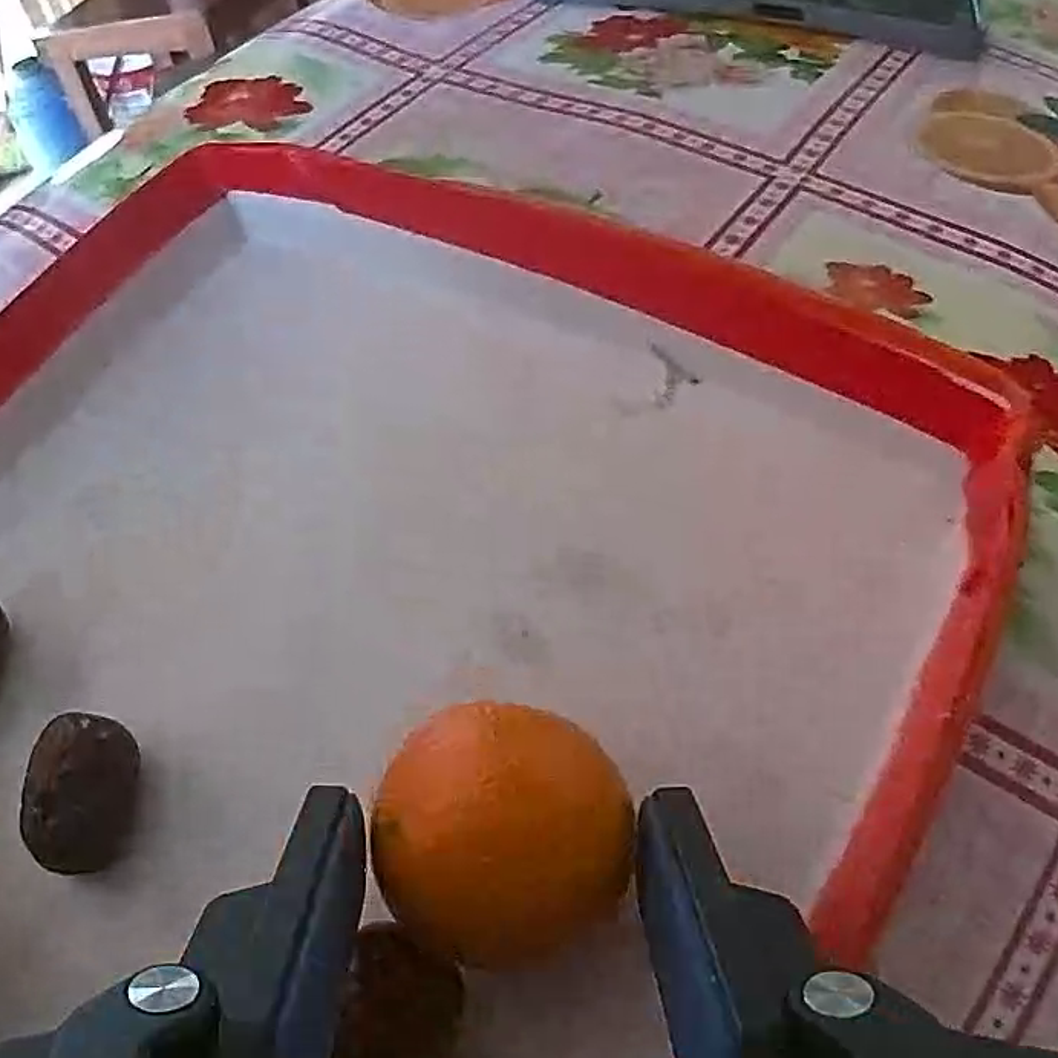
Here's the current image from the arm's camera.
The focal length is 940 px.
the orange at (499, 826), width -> 3.2 cm
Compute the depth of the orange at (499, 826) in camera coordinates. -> 10.8 cm
